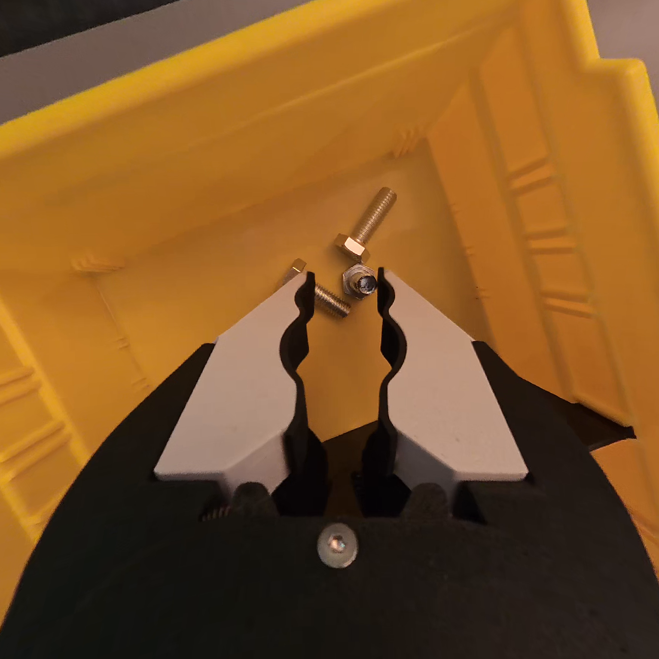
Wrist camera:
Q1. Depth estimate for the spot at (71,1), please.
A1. About 15.7 cm

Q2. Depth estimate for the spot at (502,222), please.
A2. About 13.7 cm

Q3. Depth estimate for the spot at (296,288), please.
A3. About 11.7 cm

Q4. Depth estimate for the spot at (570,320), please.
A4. About 12.3 cm

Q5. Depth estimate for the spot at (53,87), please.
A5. About 16.5 cm

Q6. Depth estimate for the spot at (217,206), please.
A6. About 15.5 cm

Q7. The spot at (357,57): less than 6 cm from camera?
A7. No

